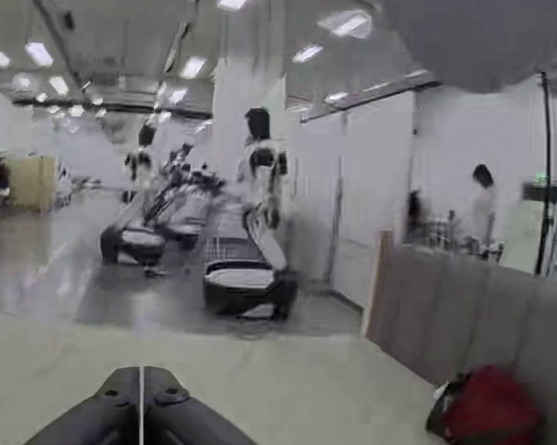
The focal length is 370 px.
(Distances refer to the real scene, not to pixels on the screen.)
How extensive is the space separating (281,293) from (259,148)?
1059 millimetres

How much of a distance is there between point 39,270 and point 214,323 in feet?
6.542

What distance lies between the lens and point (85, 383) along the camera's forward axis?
2.289 feet

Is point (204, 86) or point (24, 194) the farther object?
point (204, 86)

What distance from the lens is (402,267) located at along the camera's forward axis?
3.904 ft

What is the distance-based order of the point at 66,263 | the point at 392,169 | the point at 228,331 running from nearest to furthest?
1. the point at 228,331
2. the point at 392,169
3. the point at 66,263

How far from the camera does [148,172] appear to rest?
12.296 ft

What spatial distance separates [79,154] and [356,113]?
6.170m

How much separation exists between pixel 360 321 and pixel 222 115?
4.345 m

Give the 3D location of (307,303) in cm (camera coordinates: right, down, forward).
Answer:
(28.1, 71.3, 327.7)

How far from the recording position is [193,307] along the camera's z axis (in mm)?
2794

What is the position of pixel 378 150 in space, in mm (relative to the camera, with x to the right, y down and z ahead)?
(884, -601, 3139)

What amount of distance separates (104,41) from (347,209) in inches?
316.73

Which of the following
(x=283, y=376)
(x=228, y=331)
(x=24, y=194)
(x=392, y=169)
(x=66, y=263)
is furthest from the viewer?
(x=24, y=194)

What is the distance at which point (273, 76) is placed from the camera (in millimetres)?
6289

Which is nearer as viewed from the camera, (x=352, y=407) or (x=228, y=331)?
(x=352, y=407)

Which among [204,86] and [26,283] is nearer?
[26,283]

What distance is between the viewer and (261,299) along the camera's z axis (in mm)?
2664

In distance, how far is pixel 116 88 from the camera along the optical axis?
25.547 ft

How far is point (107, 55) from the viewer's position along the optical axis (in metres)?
7.964

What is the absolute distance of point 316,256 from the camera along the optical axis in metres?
4.009

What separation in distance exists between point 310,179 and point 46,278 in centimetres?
301.2

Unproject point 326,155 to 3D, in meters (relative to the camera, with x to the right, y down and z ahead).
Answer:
(0.533, -0.703, 3.947)
